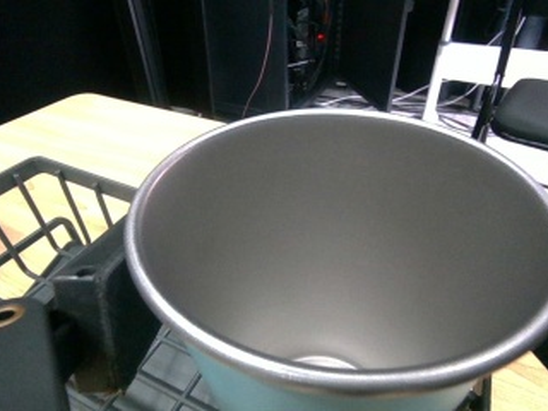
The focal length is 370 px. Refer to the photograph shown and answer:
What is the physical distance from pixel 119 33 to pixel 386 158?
1.47 meters

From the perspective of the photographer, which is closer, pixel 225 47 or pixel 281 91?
pixel 225 47

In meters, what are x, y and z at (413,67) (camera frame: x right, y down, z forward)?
(0.708, -0.698, 1.849)

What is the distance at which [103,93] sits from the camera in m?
1.33

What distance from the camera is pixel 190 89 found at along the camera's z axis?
147.1cm

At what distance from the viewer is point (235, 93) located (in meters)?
1.46

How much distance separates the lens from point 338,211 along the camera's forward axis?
0.401 feet

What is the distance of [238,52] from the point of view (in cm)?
135.9

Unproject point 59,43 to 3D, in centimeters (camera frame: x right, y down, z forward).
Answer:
(-65.6, -49.5, 116.1)

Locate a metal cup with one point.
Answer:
(348, 247)

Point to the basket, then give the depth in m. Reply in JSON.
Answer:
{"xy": [5, 214], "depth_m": 0.334}

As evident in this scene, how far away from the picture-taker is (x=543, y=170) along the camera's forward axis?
140.2 centimetres

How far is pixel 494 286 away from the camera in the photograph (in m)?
0.08

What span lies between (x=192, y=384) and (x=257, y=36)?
1.33 m

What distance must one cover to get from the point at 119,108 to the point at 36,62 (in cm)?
83.5

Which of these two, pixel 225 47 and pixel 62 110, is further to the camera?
pixel 225 47

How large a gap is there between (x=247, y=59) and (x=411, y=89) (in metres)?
0.98

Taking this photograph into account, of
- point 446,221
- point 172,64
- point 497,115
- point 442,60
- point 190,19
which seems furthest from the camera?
point 442,60

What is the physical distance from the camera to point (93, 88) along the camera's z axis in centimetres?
129.5
